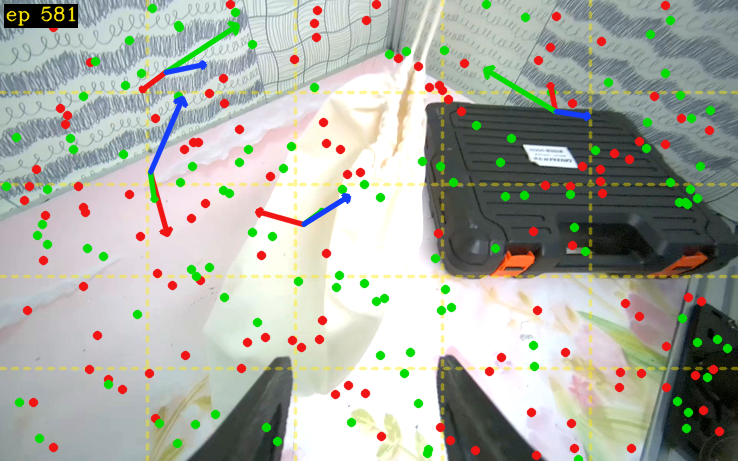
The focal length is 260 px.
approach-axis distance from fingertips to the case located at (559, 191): 26.2 centimeters.
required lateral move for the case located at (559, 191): Right.
